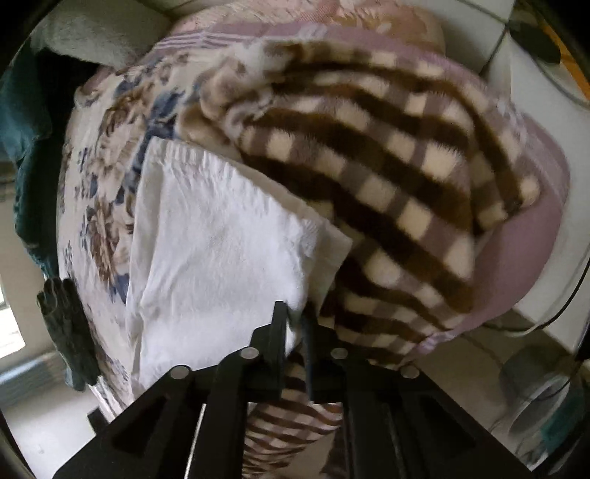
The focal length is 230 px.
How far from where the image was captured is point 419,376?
56mm

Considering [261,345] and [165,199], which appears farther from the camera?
[165,199]

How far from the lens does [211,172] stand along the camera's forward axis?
13.9 centimetres

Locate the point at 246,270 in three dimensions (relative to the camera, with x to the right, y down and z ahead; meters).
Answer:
(-0.028, 0.013, 0.138)

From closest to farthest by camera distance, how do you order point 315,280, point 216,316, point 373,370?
point 373,370 < point 315,280 < point 216,316

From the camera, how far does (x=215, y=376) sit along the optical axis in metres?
0.061

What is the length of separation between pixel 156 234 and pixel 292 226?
145mm

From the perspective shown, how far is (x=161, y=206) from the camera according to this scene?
17.6cm

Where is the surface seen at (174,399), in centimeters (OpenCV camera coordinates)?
(-3.5, 4.5, 5.0)

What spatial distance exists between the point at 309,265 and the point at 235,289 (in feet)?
0.199

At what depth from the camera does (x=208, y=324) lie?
0.164 meters

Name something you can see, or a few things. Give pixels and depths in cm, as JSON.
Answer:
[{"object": "pants", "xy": [221, 251], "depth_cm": 14.7}]

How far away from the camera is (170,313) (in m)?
0.186

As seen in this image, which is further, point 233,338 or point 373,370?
point 233,338

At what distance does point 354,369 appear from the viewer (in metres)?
0.064

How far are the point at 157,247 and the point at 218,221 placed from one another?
0.283 ft

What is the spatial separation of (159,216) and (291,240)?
140 millimetres

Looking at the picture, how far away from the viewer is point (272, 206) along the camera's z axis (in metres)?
0.115
